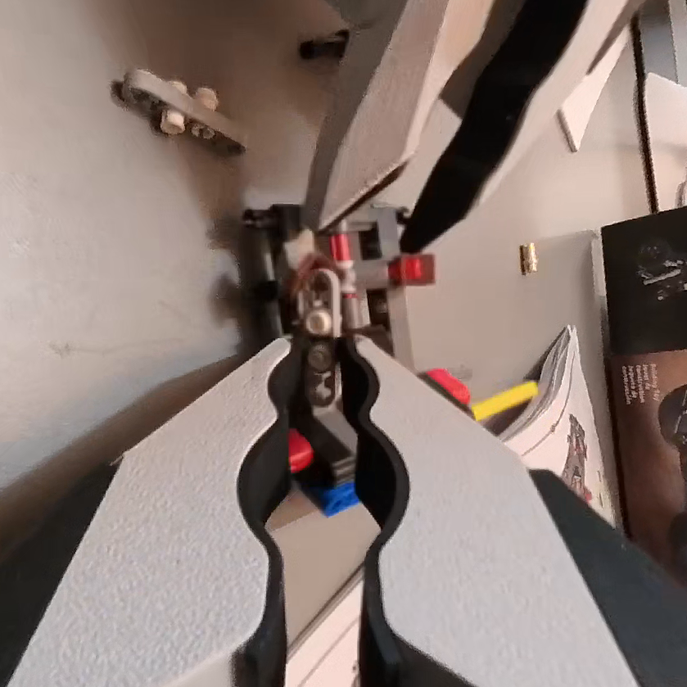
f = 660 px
depth reading for the spot at (299, 485):
15 centimetres
the spot at (597, 468) distance from lens:
29 centimetres
the spot at (137, 95) camera depth:
14 centimetres
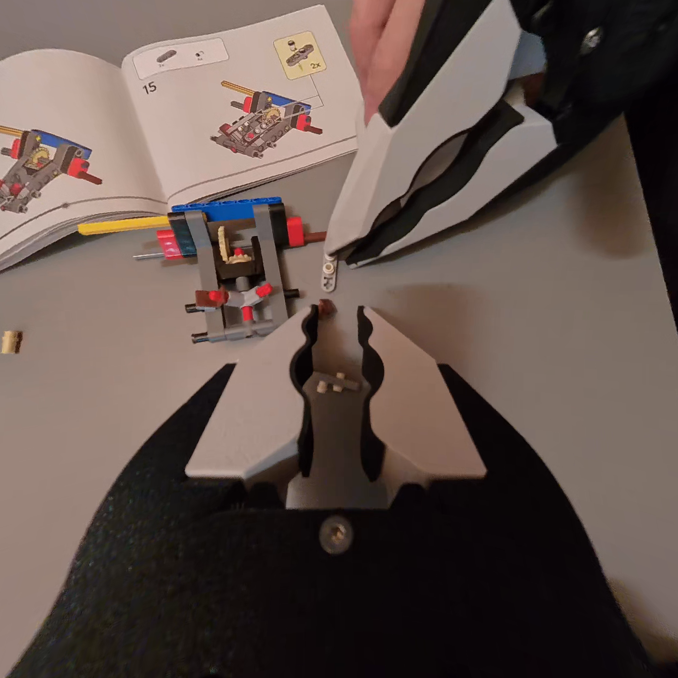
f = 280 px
depth reading for the spot at (361, 69):
13 centimetres
the spot at (56, 291) distance from lens:
16 centimetres
the spot at (243, 386) camera depth:
9 centimetres
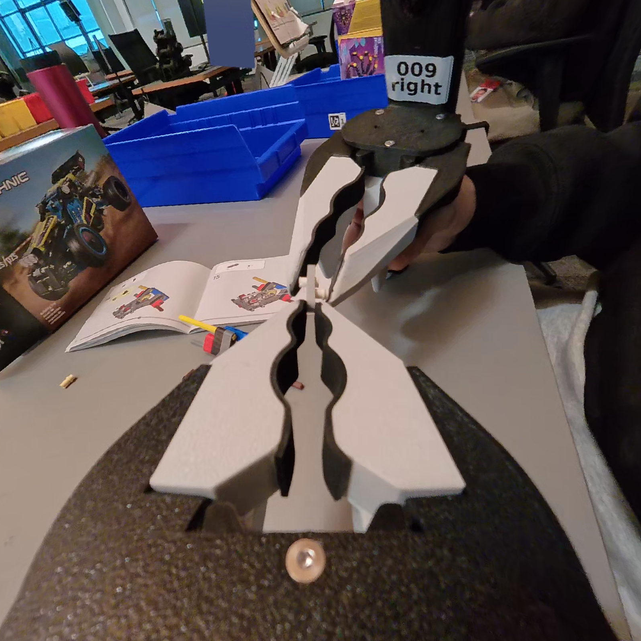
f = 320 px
depth reading for the spot at (18, 146):
33 centimetres
the spot at (578, 16) distance from lens:
81 centimetres
the spot at (411, 17) camera depth:
18 centimetres
